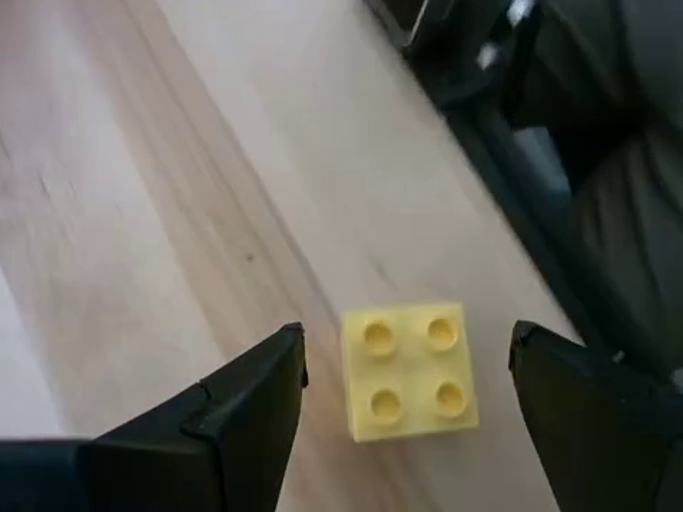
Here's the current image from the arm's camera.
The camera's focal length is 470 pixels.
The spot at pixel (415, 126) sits 16.4 centimeters from the camera.
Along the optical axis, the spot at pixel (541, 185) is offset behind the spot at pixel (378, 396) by 4.4 centimeters.
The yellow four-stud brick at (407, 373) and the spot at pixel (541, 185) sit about 8.9 centimeters from each other.
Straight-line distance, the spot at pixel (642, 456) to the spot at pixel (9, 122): 18.7 centimeters.
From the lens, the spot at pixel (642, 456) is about 6.1 centimeters away.
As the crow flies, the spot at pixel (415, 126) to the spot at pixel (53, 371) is 13.5 centimeters.
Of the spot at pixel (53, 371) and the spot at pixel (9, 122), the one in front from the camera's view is the spot at pixel (53, 371).
